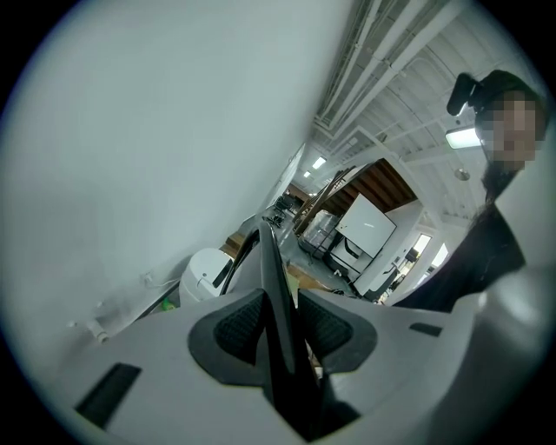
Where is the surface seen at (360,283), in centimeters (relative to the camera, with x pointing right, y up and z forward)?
(187.2, -136.4, 262.3)

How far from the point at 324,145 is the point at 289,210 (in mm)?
3364

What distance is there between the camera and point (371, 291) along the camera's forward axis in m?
2.627

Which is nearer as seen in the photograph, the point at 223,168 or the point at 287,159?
the point at 223,168

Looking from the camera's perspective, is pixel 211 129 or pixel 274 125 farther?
pixel 274 125

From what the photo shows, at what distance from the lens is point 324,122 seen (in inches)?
76.74

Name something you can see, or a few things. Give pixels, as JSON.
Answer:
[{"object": "thin dark chair panel", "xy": [271, 287]}]

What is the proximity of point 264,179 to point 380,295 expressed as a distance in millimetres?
3901

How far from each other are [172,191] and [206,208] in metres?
0.376

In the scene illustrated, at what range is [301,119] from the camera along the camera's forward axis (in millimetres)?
1408

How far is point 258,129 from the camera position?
76.6cm

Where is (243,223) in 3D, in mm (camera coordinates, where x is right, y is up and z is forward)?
(-698, 31, 2409)

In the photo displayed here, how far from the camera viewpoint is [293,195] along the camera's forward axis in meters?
5.930

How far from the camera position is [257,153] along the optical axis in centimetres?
102.7

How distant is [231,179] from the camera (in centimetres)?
91.5

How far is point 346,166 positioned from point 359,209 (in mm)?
1544

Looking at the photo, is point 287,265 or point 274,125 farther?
point 287,265

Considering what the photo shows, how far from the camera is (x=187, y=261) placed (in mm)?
955
